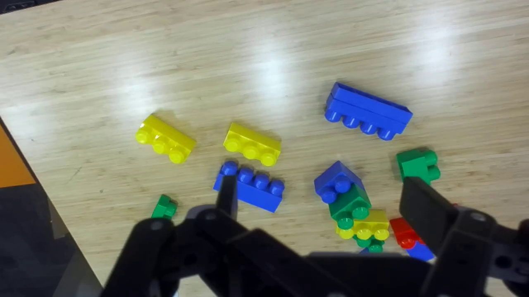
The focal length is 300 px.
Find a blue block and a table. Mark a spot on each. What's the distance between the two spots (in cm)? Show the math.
Blue block: pixel (368, 106), depth ≈ 48.0 cm
Table: pixel (198, 57), depth ≈ 49.5 cm
Gap across the image ≈ 28.4 cm
Depth gap = 49.5 − 48.0 = 1.5 cm
Distance = √(gap across the image² + depth gap²) = √(28.4² + 1.5²) = 28.4 cm
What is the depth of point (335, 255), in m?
0.095
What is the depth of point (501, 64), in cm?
47.7
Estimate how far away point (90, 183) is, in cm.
63.3
